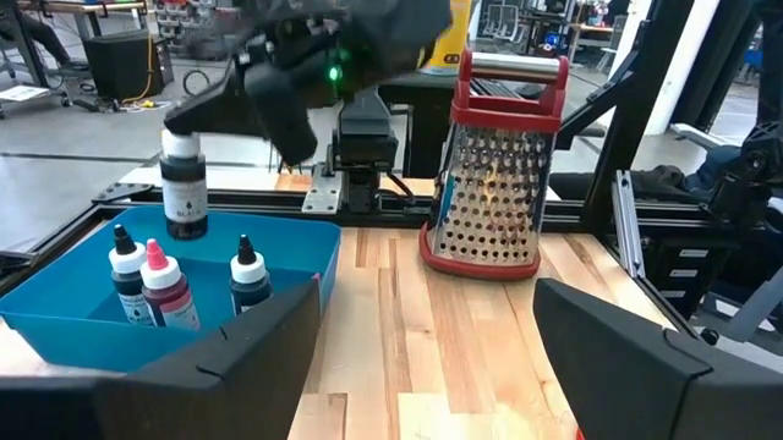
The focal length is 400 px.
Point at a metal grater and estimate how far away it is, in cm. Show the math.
Location: (485, 231)
Edge pixels: (480, 264), (499, 130)
Span in the image = sqrt((499 - 480)^2 + (264 - 130)^2) = 135 px
Actual span ≈ 15.9 cm
Distance = focal length * actual span / span in the image = 400 * 15.9 / 135 = 47.1 cm
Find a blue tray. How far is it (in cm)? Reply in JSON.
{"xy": [80, 341], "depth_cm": 32.0}
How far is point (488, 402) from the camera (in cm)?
34.2
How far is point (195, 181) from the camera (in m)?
0.332
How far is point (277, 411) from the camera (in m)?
0.077
